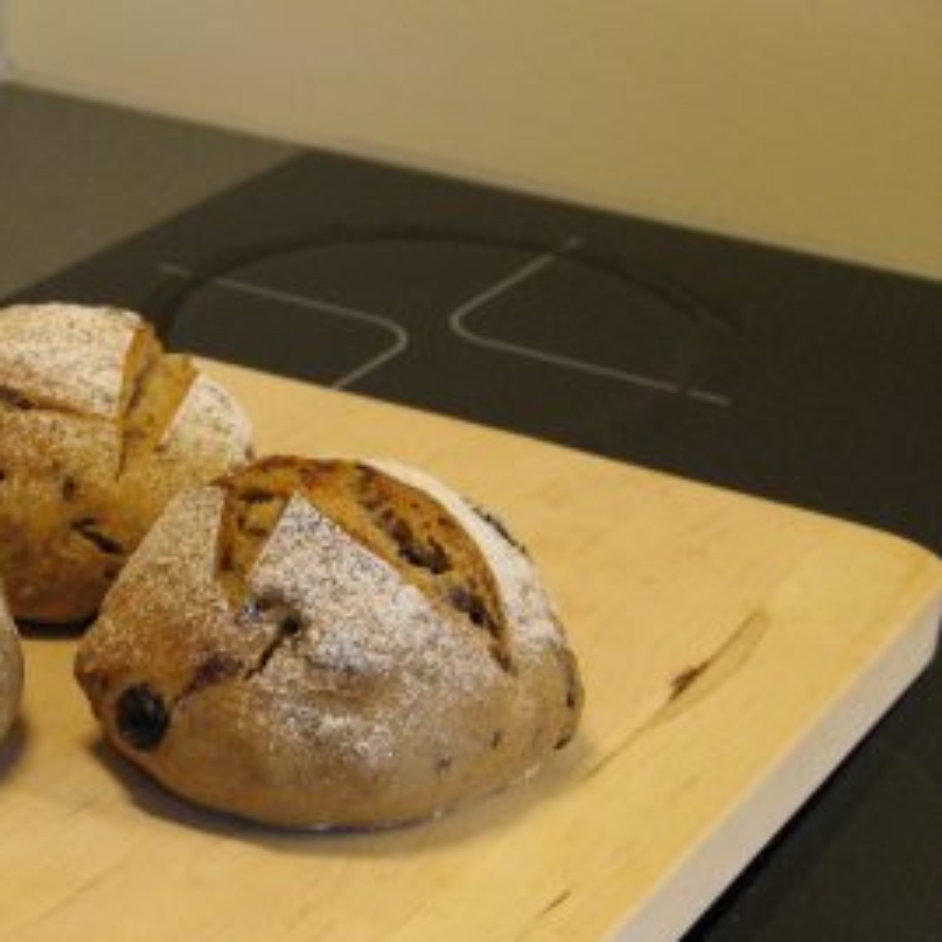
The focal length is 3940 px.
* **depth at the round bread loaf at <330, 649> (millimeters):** 992
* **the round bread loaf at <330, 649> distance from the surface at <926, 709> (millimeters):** 206
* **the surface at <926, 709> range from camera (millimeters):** 1103
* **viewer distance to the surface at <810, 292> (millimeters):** 1362
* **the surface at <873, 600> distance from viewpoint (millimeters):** 1094
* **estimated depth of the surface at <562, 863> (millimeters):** 993
